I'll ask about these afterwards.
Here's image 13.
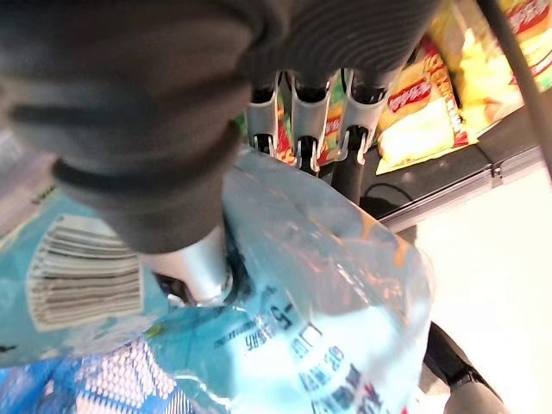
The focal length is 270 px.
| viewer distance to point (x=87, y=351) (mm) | 97 |
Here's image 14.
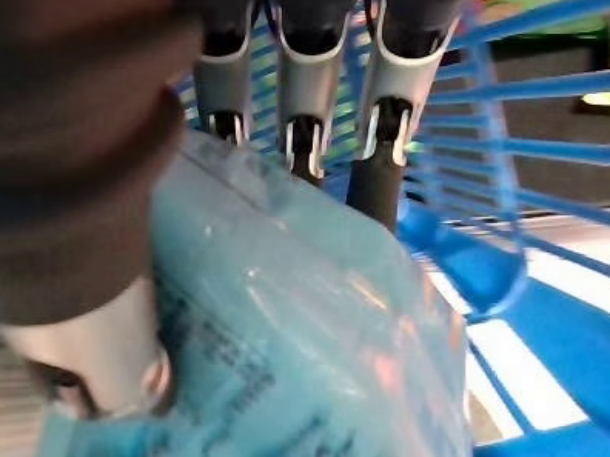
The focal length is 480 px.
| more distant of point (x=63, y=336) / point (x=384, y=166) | point (x=384, y=166) |
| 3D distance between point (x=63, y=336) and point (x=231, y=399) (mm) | 33 |
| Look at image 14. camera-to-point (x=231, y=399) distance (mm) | 85 |
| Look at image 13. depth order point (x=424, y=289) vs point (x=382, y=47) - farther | point (x=424, y=289) |
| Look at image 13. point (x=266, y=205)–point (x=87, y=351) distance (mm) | 82 |
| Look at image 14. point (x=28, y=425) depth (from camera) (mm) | 76 |
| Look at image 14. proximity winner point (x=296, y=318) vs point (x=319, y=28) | point (x=296, y=318) |
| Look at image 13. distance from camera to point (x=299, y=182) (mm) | 107 |
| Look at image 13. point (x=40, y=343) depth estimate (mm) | 90 |
